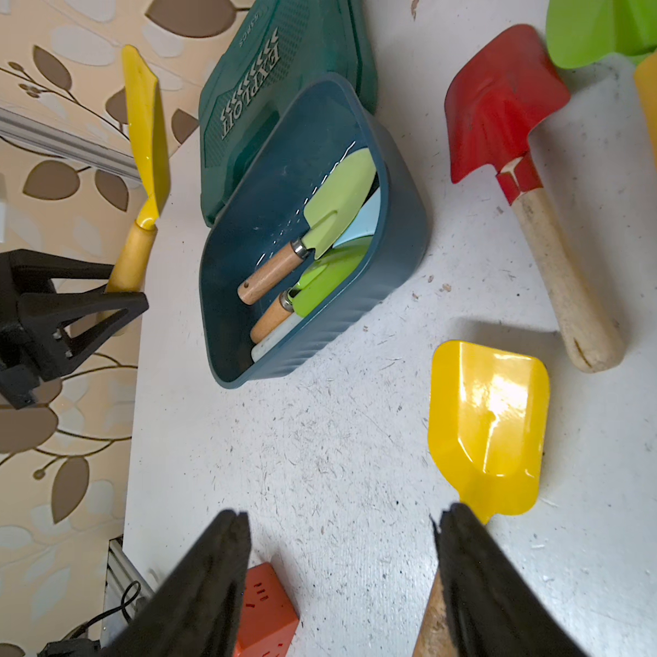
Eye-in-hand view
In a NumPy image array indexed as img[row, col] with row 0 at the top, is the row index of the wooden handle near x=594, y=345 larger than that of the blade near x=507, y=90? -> yes
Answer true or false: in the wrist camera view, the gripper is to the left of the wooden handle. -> true
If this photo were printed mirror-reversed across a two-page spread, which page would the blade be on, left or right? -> left
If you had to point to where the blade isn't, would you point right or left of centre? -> left
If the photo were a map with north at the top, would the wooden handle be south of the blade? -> yes
